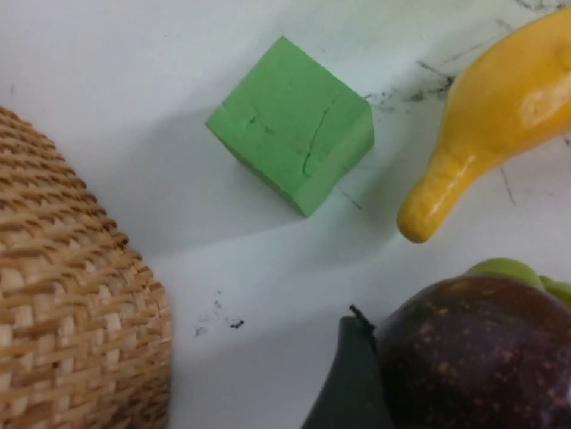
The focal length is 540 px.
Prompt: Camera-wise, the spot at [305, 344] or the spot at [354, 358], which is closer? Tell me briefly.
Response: The spot at [354, 358], I think.

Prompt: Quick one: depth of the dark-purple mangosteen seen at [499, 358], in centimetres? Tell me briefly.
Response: Roughly 9.4 centimetres from the viewpoint.

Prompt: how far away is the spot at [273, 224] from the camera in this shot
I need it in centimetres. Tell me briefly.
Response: Roughly 18.2 centimetres from the viewpoint.

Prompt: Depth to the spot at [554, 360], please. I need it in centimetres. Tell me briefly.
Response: Approximately 9.3 centimetres.

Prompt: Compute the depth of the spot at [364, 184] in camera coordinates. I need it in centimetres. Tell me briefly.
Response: Somewhere near 18.3 centimetres.

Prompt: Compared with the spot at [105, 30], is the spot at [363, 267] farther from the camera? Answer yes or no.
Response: No

